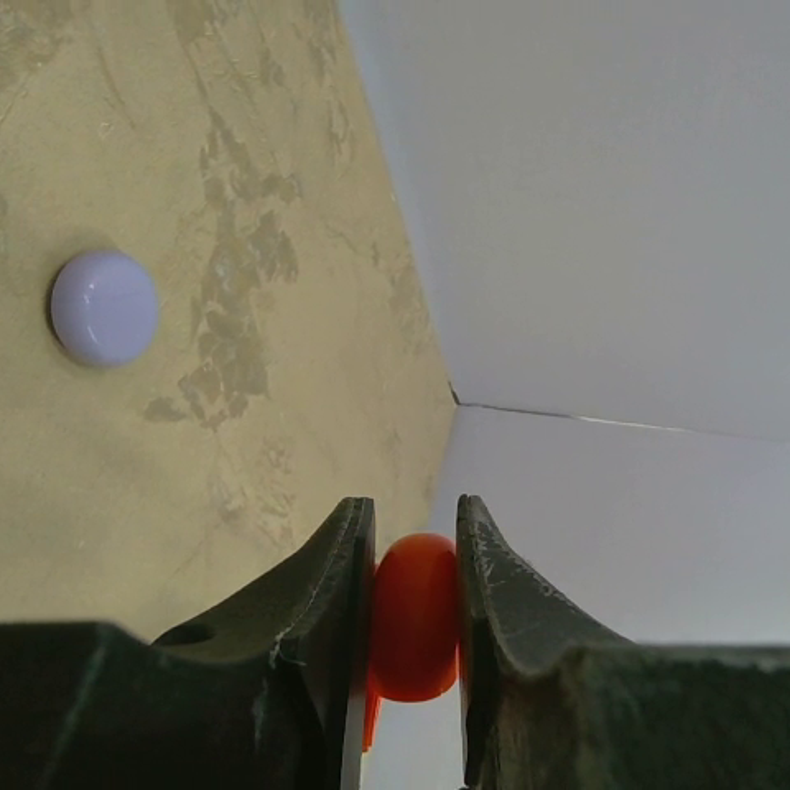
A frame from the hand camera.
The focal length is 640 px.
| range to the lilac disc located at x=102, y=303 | 26.2 cm |
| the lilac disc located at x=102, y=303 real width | 4.4 cm |
